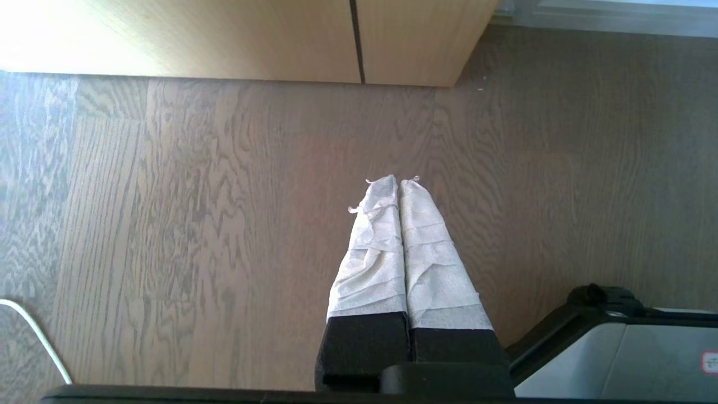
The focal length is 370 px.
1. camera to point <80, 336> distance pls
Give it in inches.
about 25.1 in
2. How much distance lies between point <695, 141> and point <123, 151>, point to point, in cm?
about 98.9 cm
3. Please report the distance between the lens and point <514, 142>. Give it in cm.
about 62.1 cm
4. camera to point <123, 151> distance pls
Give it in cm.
about 64.6 cm
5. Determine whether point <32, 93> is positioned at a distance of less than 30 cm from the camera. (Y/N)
N
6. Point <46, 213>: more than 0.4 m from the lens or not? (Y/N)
Y
